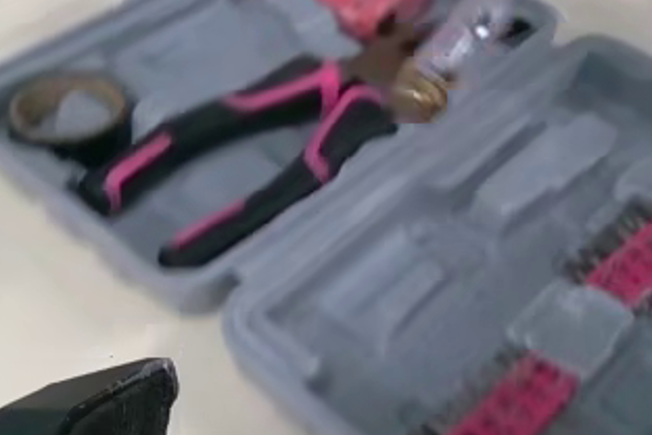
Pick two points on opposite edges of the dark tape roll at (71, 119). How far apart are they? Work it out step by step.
Actual size ≈ 4.0 cm
Edges: (9, 119), (130, 119)
Apparent size = 130 − 9 = 121 px
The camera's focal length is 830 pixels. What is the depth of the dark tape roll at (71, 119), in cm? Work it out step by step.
Distance from the camera = focal length × actual size ÷ apparent size = 830 × 4.0 ÷ 121 = 27.4 cm
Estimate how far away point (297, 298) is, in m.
0.244
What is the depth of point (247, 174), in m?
0.277
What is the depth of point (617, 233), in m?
0.272
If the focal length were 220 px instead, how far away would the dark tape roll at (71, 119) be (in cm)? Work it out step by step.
Distance from the camera = focal length × actual size ÷ apparent size = 220 × 4.0 ÷ 121 = 7.3 cm
